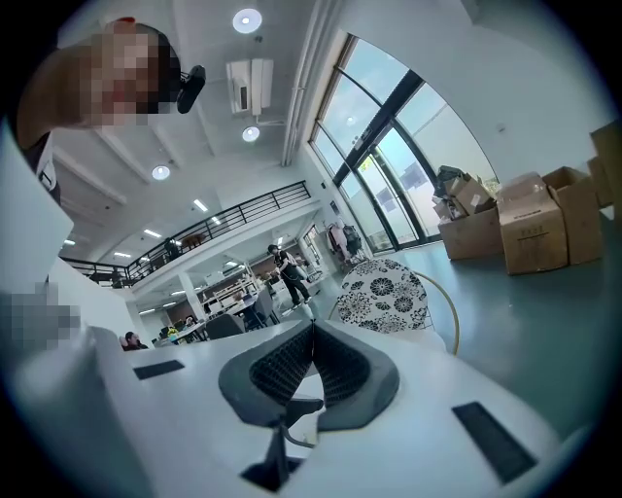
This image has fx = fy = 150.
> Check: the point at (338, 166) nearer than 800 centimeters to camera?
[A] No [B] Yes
[B] Yes
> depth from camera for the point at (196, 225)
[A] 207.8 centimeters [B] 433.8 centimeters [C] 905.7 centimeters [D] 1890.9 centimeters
[B] 433.8 centimeters
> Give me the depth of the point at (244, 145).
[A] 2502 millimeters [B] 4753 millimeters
[B] 4753 millimeters
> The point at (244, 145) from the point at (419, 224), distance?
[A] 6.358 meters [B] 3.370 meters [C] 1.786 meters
[A] 6.358 meters
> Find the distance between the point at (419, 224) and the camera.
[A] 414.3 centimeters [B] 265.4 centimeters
[B] 265.4 centimeters
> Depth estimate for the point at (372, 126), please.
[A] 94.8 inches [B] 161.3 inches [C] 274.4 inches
[A] 94.8 inches
